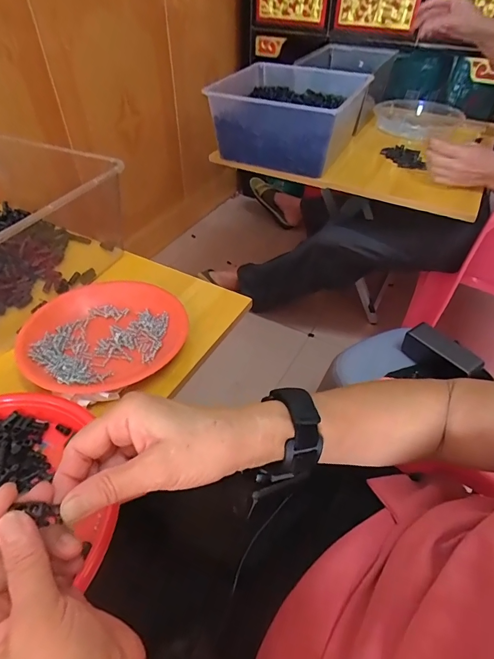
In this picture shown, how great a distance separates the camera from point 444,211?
2.570 ft

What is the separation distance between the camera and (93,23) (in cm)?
102.9

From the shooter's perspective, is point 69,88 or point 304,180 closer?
point 304,180

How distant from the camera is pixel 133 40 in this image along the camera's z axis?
1115 millimetres

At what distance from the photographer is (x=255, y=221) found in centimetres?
160.9

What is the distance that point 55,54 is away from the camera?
2.997 feet

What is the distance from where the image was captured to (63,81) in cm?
95.9

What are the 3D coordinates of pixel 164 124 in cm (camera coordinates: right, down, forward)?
(-29.2, -72.4, 136.8)

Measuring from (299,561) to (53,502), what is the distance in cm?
27.8

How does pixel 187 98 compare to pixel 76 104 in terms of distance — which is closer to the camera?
pixel 76 104

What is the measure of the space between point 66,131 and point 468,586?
1.189 meters

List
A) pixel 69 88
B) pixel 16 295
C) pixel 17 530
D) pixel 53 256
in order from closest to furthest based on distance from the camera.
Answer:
pixel 17 530
pixel 16 295
pixel 53 256
pixel 69 88

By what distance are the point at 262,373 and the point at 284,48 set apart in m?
1.166

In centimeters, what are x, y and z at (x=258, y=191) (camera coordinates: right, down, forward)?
(5.2, -60.7, 170.5)

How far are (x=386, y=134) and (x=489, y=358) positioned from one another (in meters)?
0.794

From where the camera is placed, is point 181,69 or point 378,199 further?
point 181,69

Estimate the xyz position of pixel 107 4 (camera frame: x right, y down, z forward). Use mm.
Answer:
(-362, -842, 1005)

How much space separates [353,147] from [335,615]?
113.3 centimetres

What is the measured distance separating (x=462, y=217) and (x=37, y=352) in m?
0.778

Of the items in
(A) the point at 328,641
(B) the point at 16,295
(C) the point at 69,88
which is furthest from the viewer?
(C) the point at 69,88

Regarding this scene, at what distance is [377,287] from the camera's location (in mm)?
1215

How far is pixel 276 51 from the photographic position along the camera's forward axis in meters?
1.381

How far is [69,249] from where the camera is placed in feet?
2.114
